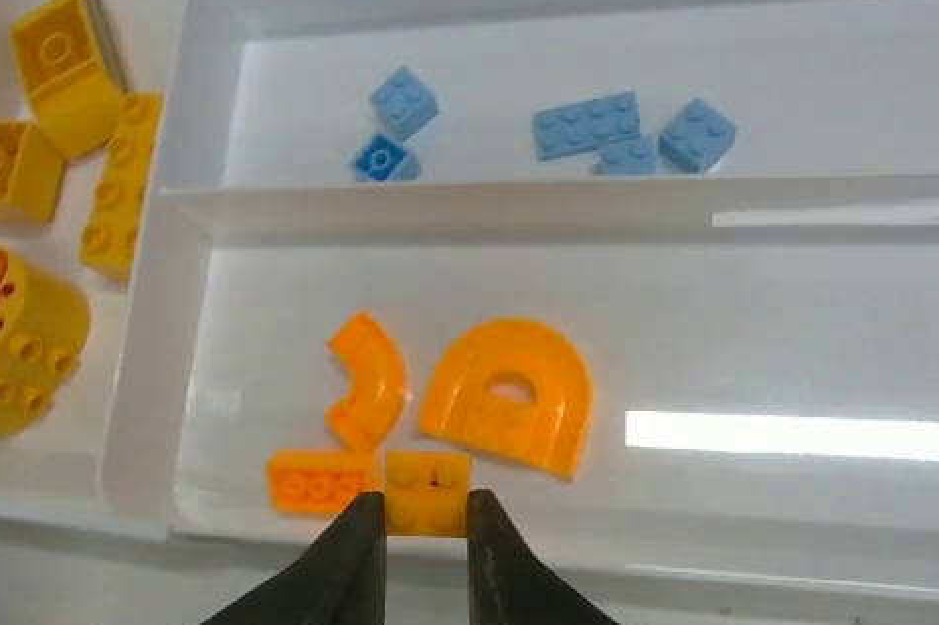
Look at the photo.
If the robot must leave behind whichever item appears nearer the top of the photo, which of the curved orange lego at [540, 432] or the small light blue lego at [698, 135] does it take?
the curved orange lego
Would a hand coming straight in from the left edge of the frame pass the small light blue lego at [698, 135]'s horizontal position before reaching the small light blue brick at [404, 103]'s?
no
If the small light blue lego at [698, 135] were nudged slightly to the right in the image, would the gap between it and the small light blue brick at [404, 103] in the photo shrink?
no
